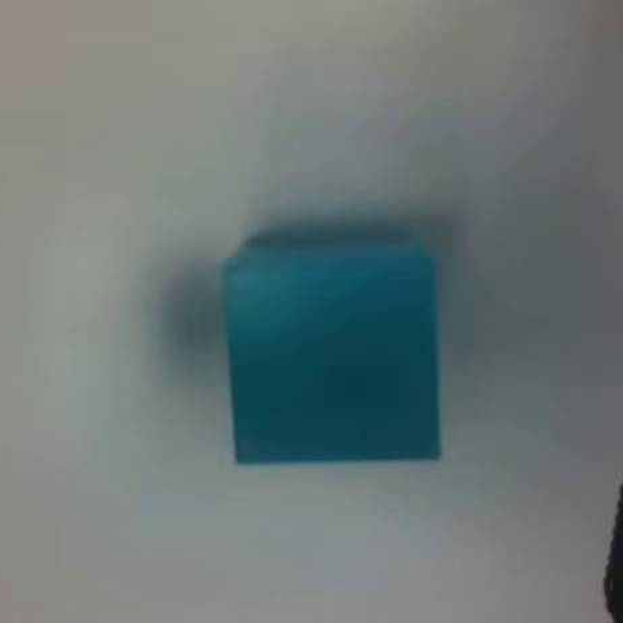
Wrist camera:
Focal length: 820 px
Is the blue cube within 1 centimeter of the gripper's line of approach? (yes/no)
No
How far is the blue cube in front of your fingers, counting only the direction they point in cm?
4.5
